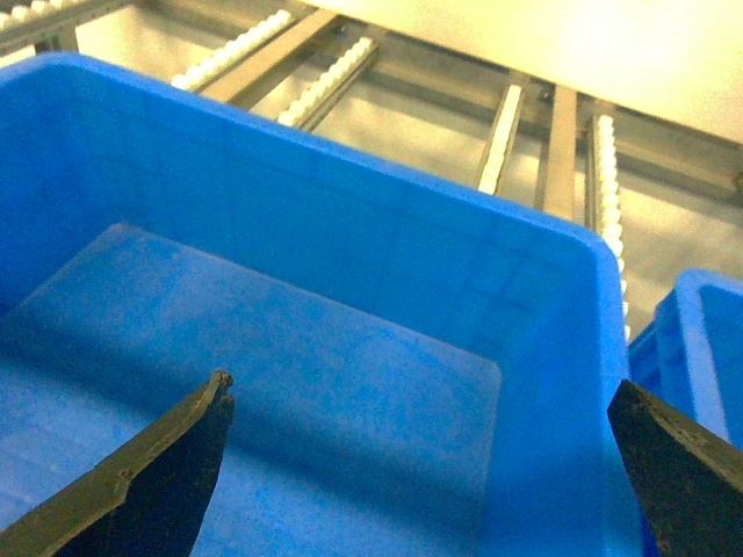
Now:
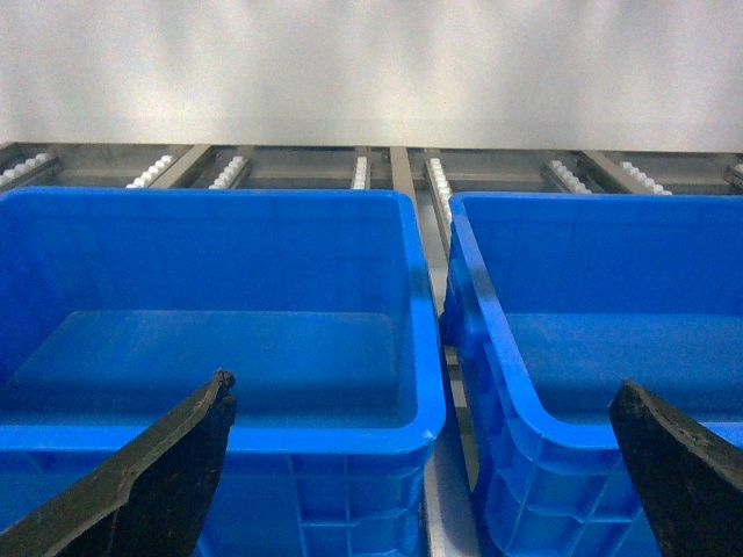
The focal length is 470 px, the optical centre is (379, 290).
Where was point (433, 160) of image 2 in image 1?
[604, 119]
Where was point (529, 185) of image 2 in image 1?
[717, 190]
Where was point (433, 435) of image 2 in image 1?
out of view
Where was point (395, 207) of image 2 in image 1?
[587, 259]
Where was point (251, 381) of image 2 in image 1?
[301, 413]
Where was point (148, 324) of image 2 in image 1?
[196, 274]
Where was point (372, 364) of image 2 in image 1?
[461, 445]
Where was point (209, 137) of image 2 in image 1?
[338, 2]
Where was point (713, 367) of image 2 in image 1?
out of view
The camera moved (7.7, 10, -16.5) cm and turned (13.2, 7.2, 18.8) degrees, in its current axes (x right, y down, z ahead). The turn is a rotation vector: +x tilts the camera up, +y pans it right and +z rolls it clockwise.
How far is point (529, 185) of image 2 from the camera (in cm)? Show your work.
In image 1: (717, 190)
Lens distortion: small
Without the rotation = (717, 190) rotated by (-13.2, -7.2, -18.8) degrees = (596, 219)
Parallax in x = 596 - 529 = 67 px
Pixels from centre = 596 - 379 = 217 px
Depth = (focal length * move right - pixels from centre * move ahead) / parallax = (470 * 7.7 - 217 * (-16.5)) / 67 = (3619 - (-3580.5)) / 67 = 7199.5 / 67 = 107.5 cm
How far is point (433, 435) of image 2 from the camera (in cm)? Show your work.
In image 1: out of view, so can't triangulate
Depth ≈ 23.6 cm
